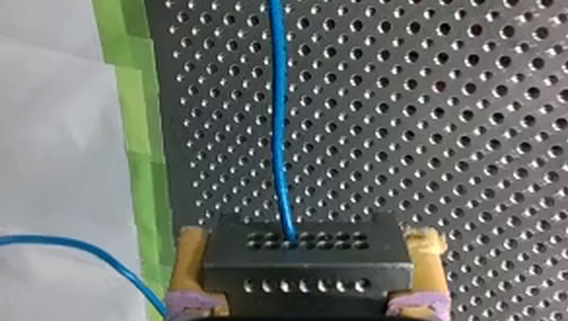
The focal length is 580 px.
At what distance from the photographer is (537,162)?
16.06 inches

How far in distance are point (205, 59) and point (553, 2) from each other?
255 millimetres

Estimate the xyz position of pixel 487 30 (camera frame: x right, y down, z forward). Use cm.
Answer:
(13.3, -8.5, 38.0)

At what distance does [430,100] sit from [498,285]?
16.3 cm

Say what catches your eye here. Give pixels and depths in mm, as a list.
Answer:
- connector (304,271): 110 mm

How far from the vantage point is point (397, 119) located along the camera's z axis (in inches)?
17.10

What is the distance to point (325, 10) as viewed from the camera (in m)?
0.415

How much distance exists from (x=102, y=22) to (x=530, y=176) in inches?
14.12

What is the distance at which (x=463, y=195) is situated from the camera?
1.436ft

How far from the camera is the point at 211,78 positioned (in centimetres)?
47.7

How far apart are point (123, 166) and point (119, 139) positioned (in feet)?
0.094

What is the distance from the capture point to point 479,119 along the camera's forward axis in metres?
0.407

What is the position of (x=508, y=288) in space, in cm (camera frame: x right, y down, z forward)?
(17.8, 10.2, 46.0)

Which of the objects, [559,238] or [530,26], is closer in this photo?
[530,26]

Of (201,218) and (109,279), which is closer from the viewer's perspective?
(201,218)

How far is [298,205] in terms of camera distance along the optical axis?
50.0 cm

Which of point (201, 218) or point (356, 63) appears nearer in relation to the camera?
point (356, 63)

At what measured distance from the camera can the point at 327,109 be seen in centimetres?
44.9
